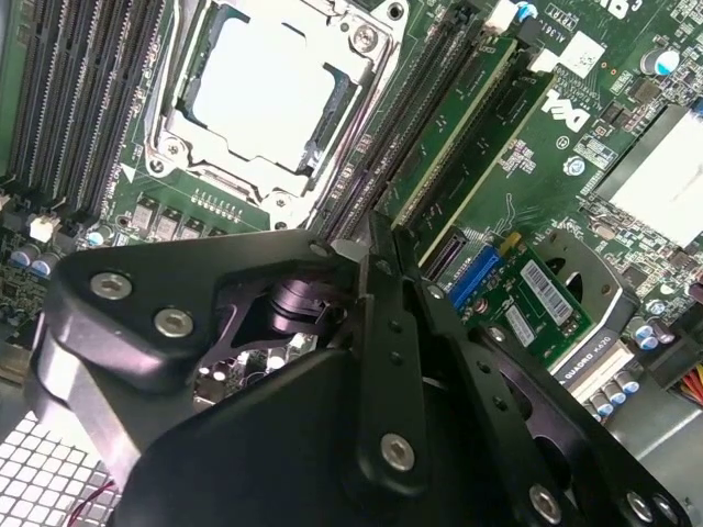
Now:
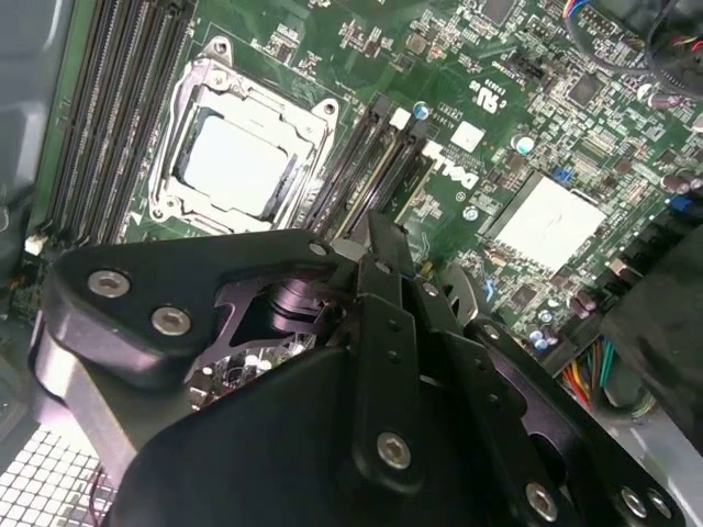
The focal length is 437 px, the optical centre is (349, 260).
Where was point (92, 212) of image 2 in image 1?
[69, 164]
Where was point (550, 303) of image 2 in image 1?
[663, 290]
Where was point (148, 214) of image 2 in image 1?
[144, 167]
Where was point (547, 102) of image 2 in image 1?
[698, 3]
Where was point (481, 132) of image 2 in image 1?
[601, 48]
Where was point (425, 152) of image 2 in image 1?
[535, 68]
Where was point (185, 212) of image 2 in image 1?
[193, 162]
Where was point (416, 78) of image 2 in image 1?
out of view
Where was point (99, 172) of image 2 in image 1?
[76, 107]
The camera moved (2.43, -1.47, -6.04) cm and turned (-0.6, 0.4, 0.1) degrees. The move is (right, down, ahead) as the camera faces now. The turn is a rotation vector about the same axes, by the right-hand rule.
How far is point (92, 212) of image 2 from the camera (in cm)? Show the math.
In image 1: (69, 164)
Lens distortion: small
With the camera's turn undone = (69, 164) rotated by (0.6, -0.4, -0.1) degrees = (64, 159)
Disparity in y = 159 - 212 = -53 px
Pixels from centre = 159 - 260 = -101 px
Depth = (focal length · move down - pixels from centre · move ahead) / disparity = (437 · (-1.47) - (-101) · (-6.04)) / (-53) = (-642.39 - 610.04) / (-53) = -1252.43 / (-53) = 23.6 cm
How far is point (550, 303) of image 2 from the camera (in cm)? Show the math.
In image 1: (663, 290)
Lens distortion: small
With the camera's turn undone = (663, 290) rotated by (0.6, -0.4, -0.1) degrees = (658, 285)
Disparity in x = 658 - 550 = 108 px
Pixels from centre = 658 - 349 = 309 px
Depth = (focal length · move right - pixels from centre · move ahead) / disparity = (437 · 2.43 - 309 · (-6.04)) / 108 = (1061.91 - (-1866.36)) / 108 = 2928.27 / 108 = 27.1 cm
